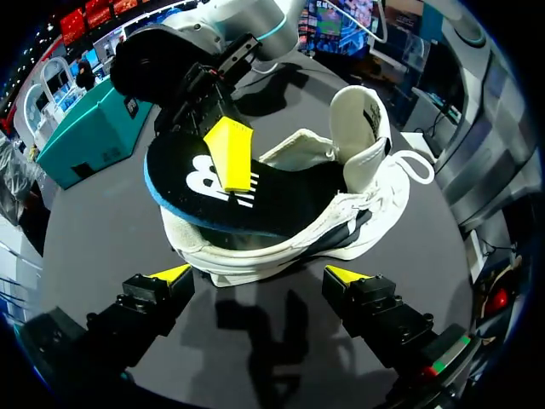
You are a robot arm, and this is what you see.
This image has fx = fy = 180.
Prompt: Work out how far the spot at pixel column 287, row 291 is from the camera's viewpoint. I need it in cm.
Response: Depth: 17.9 cm.

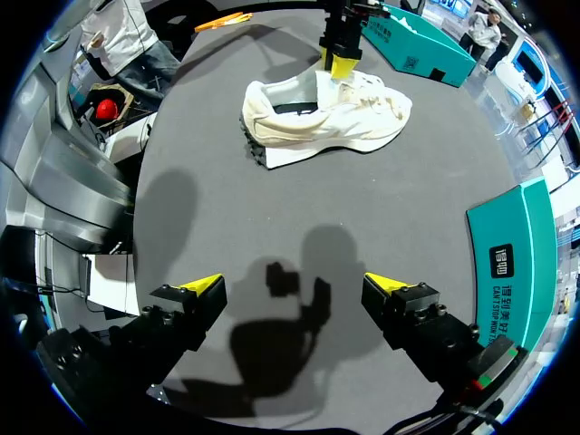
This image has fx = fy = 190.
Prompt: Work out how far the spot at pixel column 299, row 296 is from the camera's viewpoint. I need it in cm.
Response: Depth: 23.2 cm.

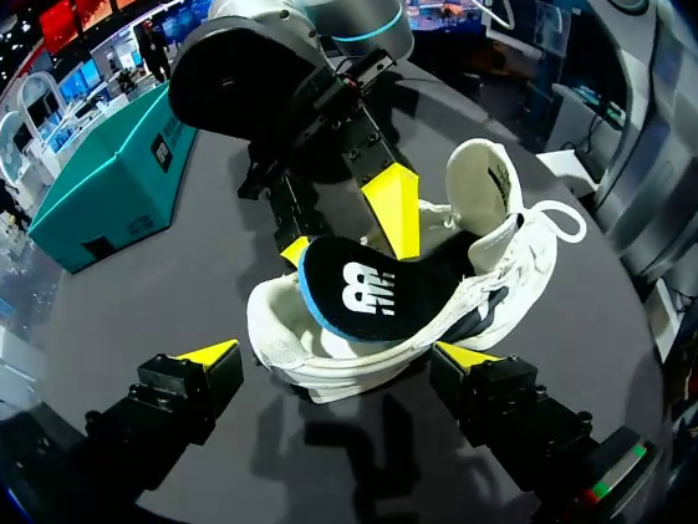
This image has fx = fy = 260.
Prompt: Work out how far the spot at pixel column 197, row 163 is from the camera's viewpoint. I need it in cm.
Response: Depth: 40.4 cm.

